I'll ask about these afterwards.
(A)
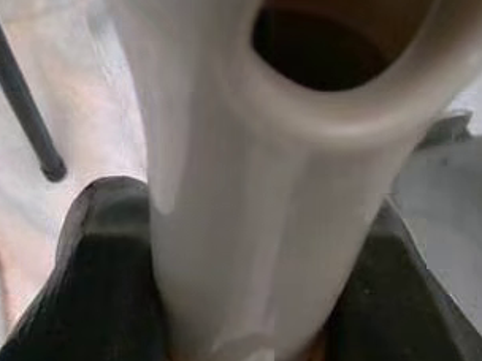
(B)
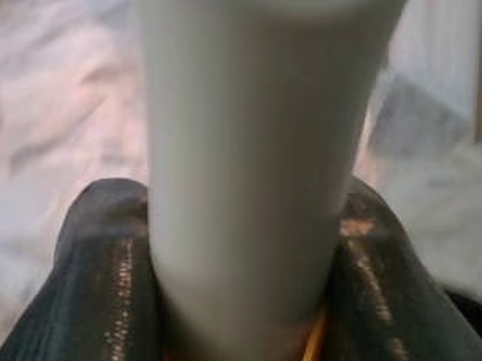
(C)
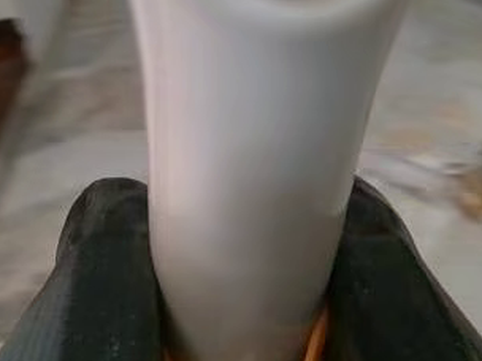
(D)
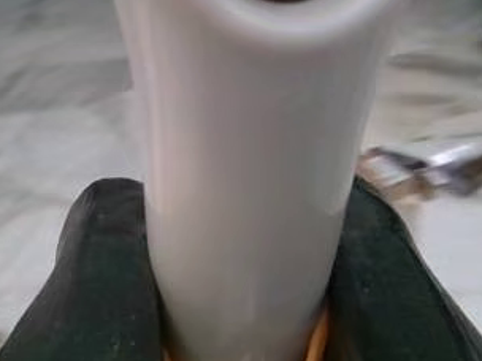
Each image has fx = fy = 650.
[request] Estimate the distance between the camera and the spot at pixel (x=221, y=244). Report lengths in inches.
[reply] 2.5
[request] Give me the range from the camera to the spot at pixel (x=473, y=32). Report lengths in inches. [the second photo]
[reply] 49.7
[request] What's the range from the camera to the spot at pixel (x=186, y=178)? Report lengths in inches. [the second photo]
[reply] 2.4
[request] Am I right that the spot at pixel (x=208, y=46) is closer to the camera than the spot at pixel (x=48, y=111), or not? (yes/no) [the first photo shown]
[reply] Yes
